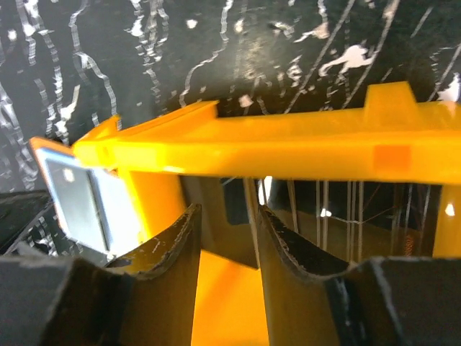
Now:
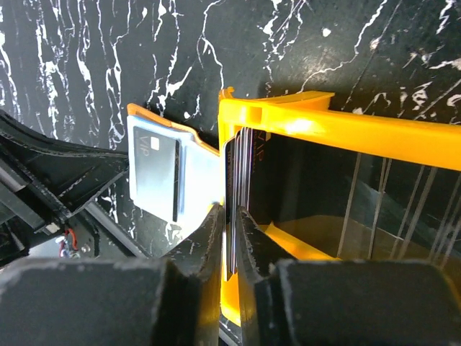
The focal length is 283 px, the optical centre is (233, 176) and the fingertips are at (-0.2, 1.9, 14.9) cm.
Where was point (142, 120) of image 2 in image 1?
[49, 151]
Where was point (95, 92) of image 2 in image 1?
out of view
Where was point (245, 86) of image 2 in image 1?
[134, 95]
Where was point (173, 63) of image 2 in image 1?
[58, 85]
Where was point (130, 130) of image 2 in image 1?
[42, 163]
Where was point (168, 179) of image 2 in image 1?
[90, 211]
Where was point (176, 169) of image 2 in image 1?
[95, 200]
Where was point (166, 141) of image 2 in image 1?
[78, 172]
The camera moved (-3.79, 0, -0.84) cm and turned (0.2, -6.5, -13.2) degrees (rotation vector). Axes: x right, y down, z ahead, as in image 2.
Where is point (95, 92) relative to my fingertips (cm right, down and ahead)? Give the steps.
Same point in image 1: out of view, so can't triangulate
Depth by eye ≈ 30.8 cm
Right of the camera ≈ -15.2 cm
Down from the camera ≈ -9.2 cm
Offset = (right, down, depth) - fingertips = (-15.2, -9.2, 30.8) - (-0.2, 1.9, 14.9) = (-15.0, -11.1, 15.9) cm
Between the fingers? no
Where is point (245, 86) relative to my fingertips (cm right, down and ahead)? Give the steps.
Same point in image 1: (134, 95)
Lens distortion: small
Corrected for the turn = (134, 95) rotated by (-0.2, 6.5, 13.2) degrees = (189, 82)
Shift in x = 189 - 245 = -56 px
Pixels from centre = 189 - 233 = -44 px
Depth = (focal length × move right - pixels from centre × move ahead) / shift = (283 × (-3.79) - (-44) × (-0.84)) / (-56) = (-1072.57 - 36.96) / (-56) = -1109.53 / (-56) = 19.8 cm
Right of the camera = (x - centre x) × depth / focal length = (245 - 233) × 19.8 / 283 = 0.8 cm
Down from the camera = (y - centre y) × depth / focal length = (86 - 176) × 19.8 / 283 = -6.3 cm
Offset = (right, down, depth) - fingertips = (0.8, -6.3, 19.8) - (-0.2, 1.9, 14.9) = (1.0, -8.2, 4.9) cm
Between the fingers? no
